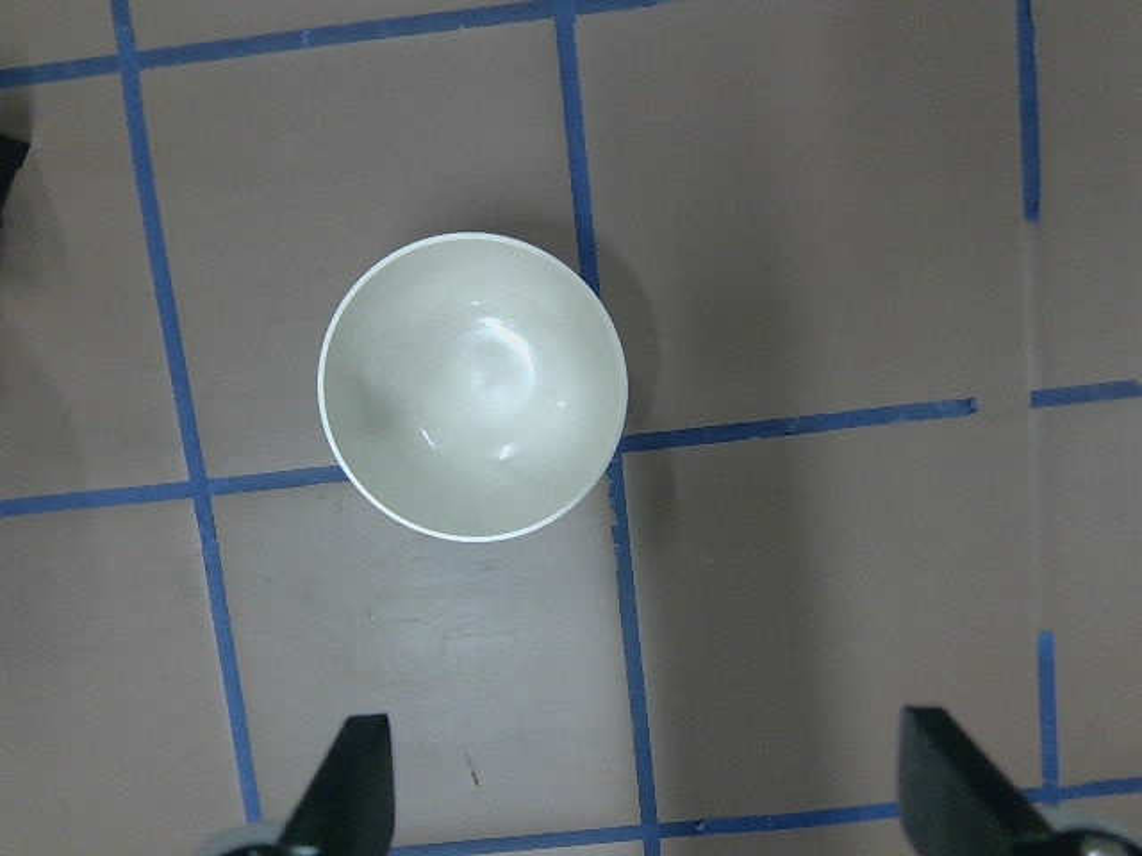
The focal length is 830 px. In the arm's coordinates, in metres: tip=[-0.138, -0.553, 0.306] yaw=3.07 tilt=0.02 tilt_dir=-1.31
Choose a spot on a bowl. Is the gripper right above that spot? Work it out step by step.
Bowl: at (473, 366)
Where the gripper would land: (606, 480)
Offset right in the picture ≈ -0.074 m
Offset up in the picture ≈ 0.067 m
Picture right, in the arm's axes = (cos(yaw), sin(yaw)) = (cos(3.07), sin(3.07)) = (-0.997, 0.072)
Picture up, in the arm's axes = (-sin(yaw), cos(yaw)) = (-0.072, -0.997)
Move = offset right · picture right + offset up · picture up = -0.074 · (-0.997, 0.072) + 0.067 · (-0.072, -0.997) = (0.069, -0.072) m
New position = tip + move = (-0.138, -0.553) + (0.069, -0.072) = (-0.069, -0.625) m
Length of the move = √(0.069² + (-0.072)²) = 0.100 m
Lined up (within 0.02 m)? 0.100 ≥ 0.02, so no
